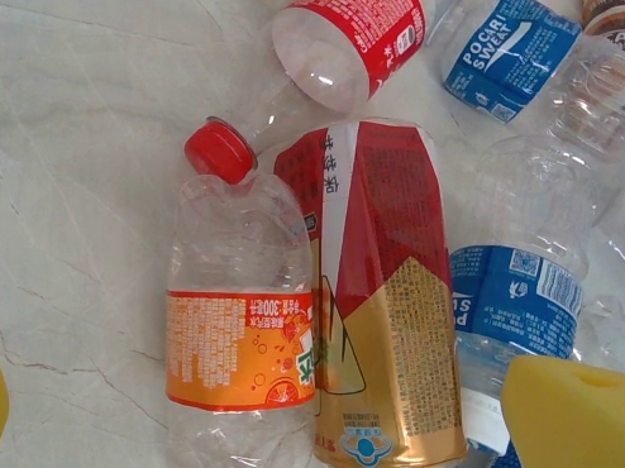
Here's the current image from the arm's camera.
Tell me if the red-label bottle at (346, 18) is on the left or right side of the fingertips as seen in the image.
A) right
B) left
A)
With respect to the red-label bottle at (346, 18), is the orange-label bottle at (232, 359) on the right or the left as seen in the photo?
A) right
B) left
B)
If the robot picked up the orange-label bottle at (232, 359), would it need to carry it left or right to reach the red-and-gold bottle at (383, 309)?
A) right
B) left
A)
The red-and-gold bottle at (383, 309) won't move. To reach it, does the red-label bottle at (346, 18) go up or down in the image?
A) down
B) up
A)
